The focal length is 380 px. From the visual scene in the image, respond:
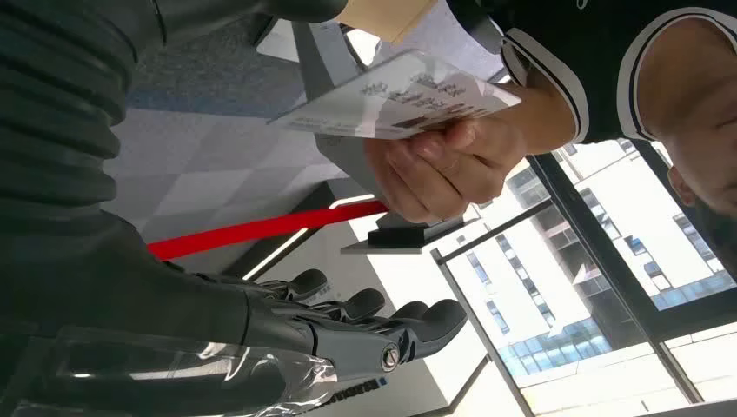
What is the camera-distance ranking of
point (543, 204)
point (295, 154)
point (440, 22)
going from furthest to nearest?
point (543, 204)
point (295, 154)
point (440, 22)

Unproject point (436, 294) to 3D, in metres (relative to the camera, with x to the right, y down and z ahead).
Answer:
(0.693, 0.806, 3.741)

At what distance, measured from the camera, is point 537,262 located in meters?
3.635

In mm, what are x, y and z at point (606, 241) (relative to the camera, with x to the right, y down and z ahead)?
(1949, 225, 3031)

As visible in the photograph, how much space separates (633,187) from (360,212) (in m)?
2.767

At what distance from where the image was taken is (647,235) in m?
2.923

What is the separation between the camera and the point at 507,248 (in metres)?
3.780

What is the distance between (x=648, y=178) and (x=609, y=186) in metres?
0.265

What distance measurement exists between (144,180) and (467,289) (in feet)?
10.534

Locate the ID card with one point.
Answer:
[400, 95]

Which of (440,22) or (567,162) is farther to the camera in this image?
(567,162)

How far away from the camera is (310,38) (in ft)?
4.420

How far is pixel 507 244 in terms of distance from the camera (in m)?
3.776

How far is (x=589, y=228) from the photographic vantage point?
3.092 m

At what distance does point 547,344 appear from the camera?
11.949 feet

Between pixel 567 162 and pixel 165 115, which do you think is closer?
pixel 165 115

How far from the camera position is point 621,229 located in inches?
118.90

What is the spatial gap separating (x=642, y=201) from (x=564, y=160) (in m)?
0.662
